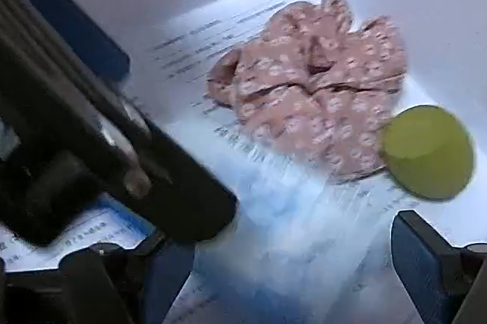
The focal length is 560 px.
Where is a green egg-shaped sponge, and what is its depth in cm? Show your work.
Position in the image: (426, 143)
Edge pixels: (395, 179), (464, 127)
Apparent span = √((464 − 395)² + (179 − 127)²) = 86 px
True span ≈ 4.0 cm
Depth = focal length × true span ÷ apparent span = 560 × 4.0 ÷ 86 = 26.0 cm
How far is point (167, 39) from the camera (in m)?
0.29
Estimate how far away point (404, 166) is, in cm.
24.8
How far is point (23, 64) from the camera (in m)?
0.07
